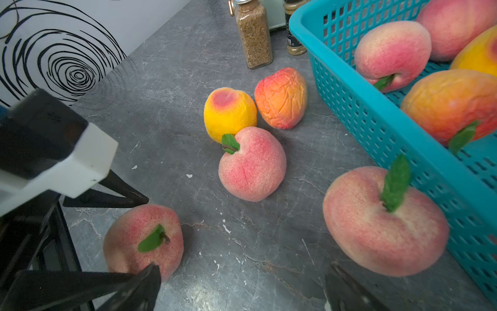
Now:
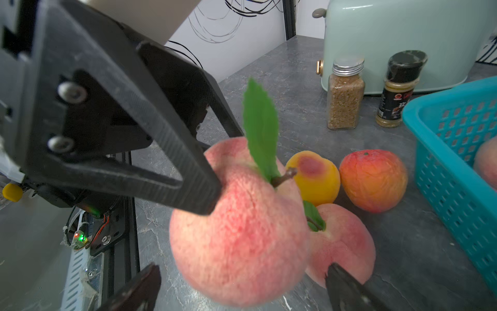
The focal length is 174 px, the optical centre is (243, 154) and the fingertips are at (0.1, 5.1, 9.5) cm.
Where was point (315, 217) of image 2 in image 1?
[230, 143]
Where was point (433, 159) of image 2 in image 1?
[323, 66]
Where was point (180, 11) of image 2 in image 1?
out of view
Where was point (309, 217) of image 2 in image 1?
[226, 144]
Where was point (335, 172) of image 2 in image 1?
[247, 99]
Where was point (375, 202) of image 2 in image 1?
[285, 117]
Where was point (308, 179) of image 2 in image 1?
[222, 111]
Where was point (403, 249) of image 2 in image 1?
[313, 151]
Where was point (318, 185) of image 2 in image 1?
[232, 114]
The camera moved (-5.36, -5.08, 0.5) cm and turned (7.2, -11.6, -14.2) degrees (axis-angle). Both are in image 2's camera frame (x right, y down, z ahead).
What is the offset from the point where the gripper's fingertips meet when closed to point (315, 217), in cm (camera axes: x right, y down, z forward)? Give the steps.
Match in image 1: (230, 143)
Lens distortion: small, but non-square pixels can throw off triangulation
Depth ≈ 19.5 cm
Right of the camera ≈ 8.1 cm
Down from the camera ≈ 6.6 cm
From the fingertips = (right, down, depth) − fingertips = (8.1, 6.6, 19.5) − (0.1, 5.1, 9.5) = (8.0, 1.5, 10.0) cm
Between the fingers? no
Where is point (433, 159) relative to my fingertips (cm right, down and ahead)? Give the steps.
Match in image 1: (323, 66)
Lens distortion: small, but non-square pixels can throw off triangulation
Depth ≈ 17.9 cm
Right of the camera ≈ 19.7 cm
Down from the camera ≈ 0.5 cm
From the fingertips = (right, down, depth) − fingertips = (19.7, 0.5, 17.9) − (0.1, 5.1, 9.5) = (19.6, -4.6, 8.4) cm
Between the fingers? no
